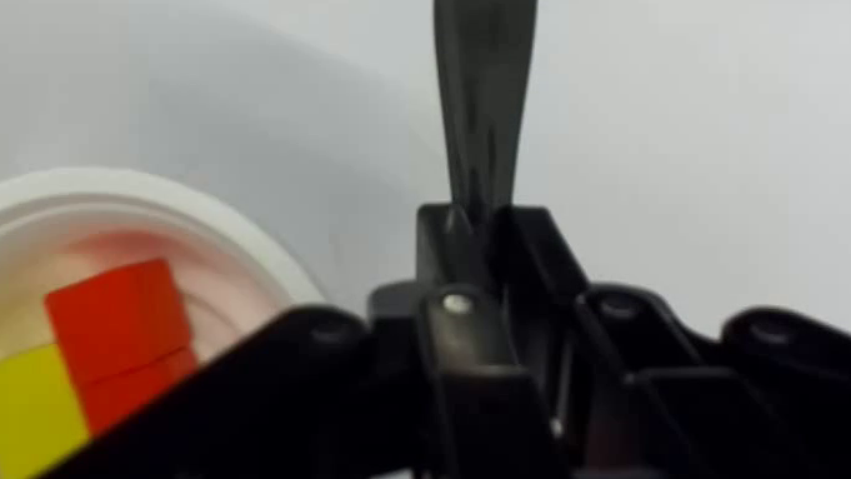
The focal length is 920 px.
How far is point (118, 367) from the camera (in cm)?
27.1
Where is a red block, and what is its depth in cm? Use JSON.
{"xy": [116, 315], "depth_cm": 27.4}
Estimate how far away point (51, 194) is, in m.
0.265
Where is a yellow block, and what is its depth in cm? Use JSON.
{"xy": [34, 422], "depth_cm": 27.1}
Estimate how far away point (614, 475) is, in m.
0.097
